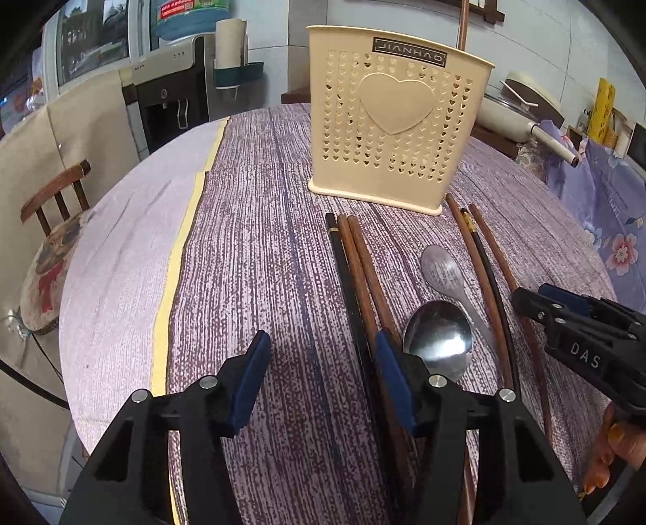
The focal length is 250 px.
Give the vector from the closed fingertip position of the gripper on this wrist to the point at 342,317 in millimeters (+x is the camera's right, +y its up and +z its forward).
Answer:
(11, 8, 11)

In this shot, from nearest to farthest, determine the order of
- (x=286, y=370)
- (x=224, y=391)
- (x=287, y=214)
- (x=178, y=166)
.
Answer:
(x=224, y=391) < (x=286, y=370) < (x=287, y=214) < (x=178, y=166)

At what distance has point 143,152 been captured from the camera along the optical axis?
67.1 cm

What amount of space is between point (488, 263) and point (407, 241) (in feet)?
0.242

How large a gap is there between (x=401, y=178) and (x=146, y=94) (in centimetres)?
87.9

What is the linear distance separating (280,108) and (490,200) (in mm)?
464

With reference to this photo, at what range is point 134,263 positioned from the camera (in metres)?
0.158

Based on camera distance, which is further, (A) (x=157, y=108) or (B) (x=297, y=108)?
(A) (x=157, y=108)

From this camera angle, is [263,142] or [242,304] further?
[263,142]

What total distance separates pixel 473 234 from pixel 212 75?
772 mm

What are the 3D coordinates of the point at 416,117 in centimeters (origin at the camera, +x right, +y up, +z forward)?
(7.0, 11.5, 15.1)

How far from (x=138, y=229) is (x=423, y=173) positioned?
0.265m

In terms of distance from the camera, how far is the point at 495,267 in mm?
176

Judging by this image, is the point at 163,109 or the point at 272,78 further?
the point at 272,78

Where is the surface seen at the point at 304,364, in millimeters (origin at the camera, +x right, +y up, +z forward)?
(-10, -48, 122)

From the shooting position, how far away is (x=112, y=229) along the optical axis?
184 mm

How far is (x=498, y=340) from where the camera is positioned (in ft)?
0.419

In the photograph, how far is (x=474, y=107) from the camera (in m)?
0.130

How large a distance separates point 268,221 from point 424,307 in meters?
0.134

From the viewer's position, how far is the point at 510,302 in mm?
151

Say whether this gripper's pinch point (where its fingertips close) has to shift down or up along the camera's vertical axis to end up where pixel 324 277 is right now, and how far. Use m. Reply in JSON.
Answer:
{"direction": "up", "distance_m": 0.031}

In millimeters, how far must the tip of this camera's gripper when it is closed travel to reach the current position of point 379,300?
43

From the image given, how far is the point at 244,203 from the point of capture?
210mm

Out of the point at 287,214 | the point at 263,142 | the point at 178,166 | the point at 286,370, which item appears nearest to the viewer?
the point at 286,370

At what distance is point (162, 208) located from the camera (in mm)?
204

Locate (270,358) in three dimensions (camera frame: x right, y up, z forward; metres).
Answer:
(-0.028, -0.045, 0.120)

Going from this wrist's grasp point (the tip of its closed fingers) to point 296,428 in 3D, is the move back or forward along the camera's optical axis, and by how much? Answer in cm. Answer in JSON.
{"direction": "back", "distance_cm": 3.1}
